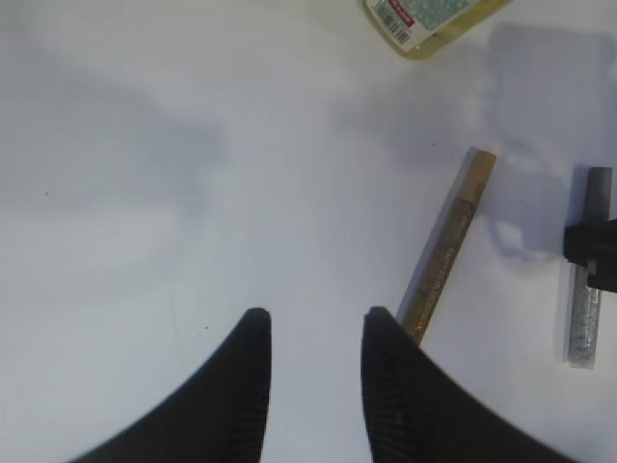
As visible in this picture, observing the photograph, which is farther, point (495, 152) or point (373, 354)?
point (495, 152)

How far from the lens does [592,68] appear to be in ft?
1.002

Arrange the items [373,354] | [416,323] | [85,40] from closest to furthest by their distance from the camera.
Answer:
[373,354], [85,40], [416,323]

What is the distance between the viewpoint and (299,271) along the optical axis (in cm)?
28.2

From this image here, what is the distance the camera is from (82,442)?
0.265 meters

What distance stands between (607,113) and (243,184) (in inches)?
9.37

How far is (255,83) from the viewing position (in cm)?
27.3

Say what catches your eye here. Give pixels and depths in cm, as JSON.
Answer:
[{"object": "yellow bottle", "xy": [424, 19], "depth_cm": 23.7}, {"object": "gold glitter glue tube", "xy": [443, 251], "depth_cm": 28.6}]

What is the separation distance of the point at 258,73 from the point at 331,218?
9.4cm

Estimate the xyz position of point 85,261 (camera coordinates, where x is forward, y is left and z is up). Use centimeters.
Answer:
(26.2, 12.2, -2.5)

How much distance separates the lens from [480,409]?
2.97 inches

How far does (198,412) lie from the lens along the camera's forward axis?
0.074 m

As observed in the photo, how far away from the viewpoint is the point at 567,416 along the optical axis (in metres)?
0.316

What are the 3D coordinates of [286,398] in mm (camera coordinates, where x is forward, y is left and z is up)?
(284, 13, -109)

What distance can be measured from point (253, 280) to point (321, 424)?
0.098 metres

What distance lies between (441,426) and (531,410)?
0.289 m

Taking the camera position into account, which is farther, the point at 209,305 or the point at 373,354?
the point at 209,305

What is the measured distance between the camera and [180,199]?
0.269 meters
